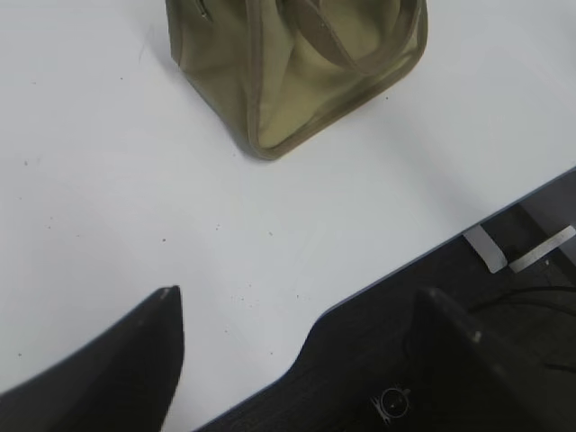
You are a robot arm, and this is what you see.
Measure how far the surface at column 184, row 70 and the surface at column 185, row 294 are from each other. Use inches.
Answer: about 9.2 in
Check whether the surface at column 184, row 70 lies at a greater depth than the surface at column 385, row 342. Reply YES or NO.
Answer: NO
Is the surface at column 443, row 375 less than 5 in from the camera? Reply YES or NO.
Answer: YES
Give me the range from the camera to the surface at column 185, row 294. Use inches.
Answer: about 14.0 in
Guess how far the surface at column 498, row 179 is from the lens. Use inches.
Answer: about 16.9 in
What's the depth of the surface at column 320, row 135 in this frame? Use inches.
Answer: about 17.6 in
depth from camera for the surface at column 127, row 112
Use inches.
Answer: about 17.5 in
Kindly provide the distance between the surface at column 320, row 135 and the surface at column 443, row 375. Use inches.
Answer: about 14.4 in
